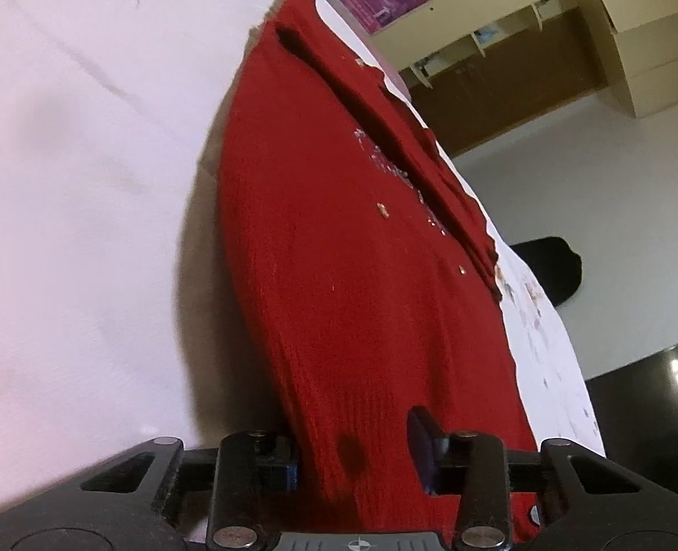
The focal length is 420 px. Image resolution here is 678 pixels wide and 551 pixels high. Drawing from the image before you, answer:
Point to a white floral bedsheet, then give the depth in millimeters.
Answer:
(49,161), 86 millimeters

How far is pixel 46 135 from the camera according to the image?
8.8 cm

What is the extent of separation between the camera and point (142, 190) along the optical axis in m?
0.111

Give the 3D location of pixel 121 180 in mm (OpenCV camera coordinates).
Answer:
(-60, -28, 106)

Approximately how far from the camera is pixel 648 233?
2244 millimetres

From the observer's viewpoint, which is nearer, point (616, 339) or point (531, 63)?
point (616, 339)

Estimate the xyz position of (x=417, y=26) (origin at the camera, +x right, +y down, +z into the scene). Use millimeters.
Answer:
(483, -1640, 2408)

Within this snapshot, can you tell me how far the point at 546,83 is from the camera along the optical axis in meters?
3.046

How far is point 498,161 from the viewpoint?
3.481m

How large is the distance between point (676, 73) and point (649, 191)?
116.8 centimetres

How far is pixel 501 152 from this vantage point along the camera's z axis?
351.4 centimetres

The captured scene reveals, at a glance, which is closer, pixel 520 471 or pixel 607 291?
pixel 520 471

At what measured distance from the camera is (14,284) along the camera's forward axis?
69 mm

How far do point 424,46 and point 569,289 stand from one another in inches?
73.01

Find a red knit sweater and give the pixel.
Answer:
[348, 240]

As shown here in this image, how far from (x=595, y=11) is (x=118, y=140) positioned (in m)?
3.391

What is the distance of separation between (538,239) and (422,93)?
1.511 metres

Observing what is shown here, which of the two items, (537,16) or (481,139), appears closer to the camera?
(537,16)

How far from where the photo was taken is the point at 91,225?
0.092 metres
